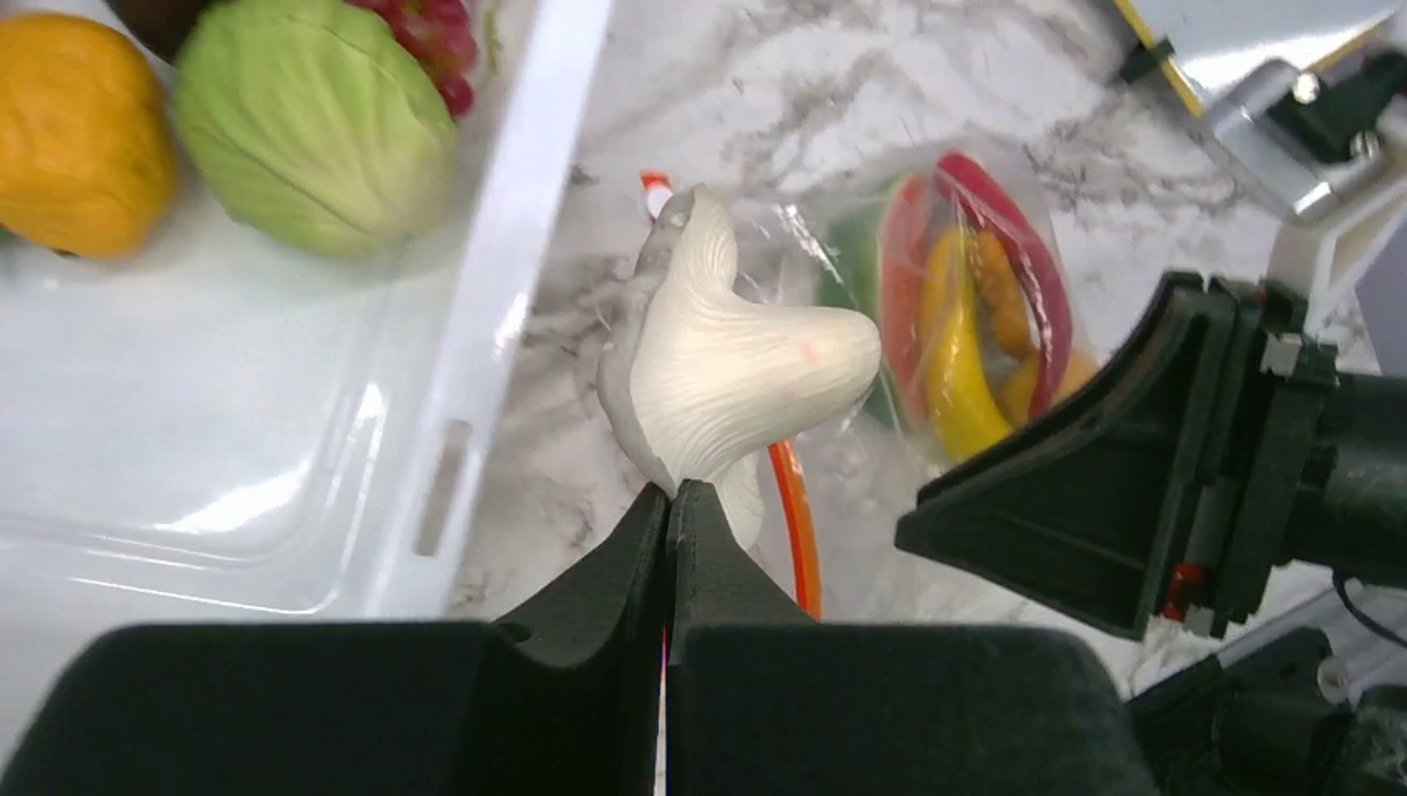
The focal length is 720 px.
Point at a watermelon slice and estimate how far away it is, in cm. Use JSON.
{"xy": [876, 239], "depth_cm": 37.8}
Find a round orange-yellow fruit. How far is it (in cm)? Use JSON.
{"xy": [90, 173], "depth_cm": 26.1}
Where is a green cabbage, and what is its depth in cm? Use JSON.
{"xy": [314, 125], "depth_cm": 24.9}
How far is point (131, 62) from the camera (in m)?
0.273
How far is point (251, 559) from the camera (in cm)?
30.7
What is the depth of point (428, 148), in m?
0.279
